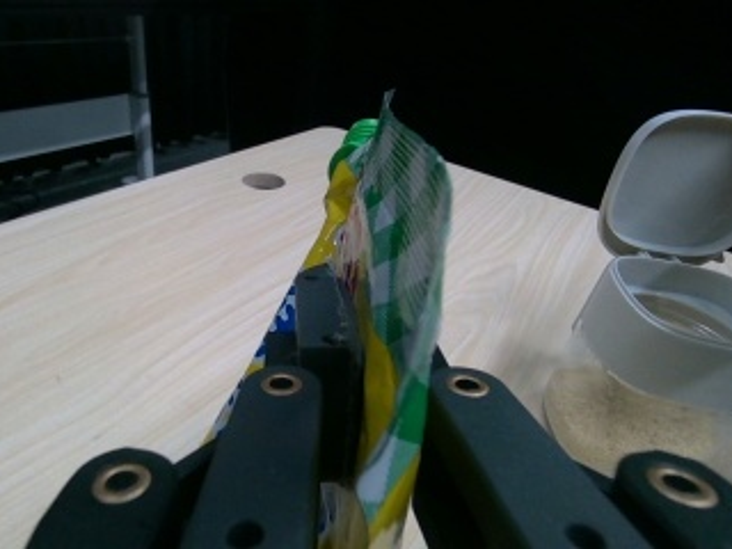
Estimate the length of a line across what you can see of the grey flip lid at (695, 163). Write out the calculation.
Real size ≈ 8.0 cm
Opposite edges: (684, 254), (702, 111)
Size in the image = √((702 - 684)² + (254 - 111)²) = 144 px
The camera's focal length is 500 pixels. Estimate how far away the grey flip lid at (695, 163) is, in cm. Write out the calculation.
Distance = focal length × real size / size in the image = 500 × 8.0 / 144 = 27.8 cm
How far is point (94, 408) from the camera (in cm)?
28.0
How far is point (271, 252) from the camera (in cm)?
43.9
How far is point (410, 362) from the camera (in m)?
0.064
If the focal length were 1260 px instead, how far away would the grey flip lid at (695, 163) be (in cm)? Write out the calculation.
Distance = focal length × real size / size in the image = 1260 × 8.0 / 144 = 70.0 cm
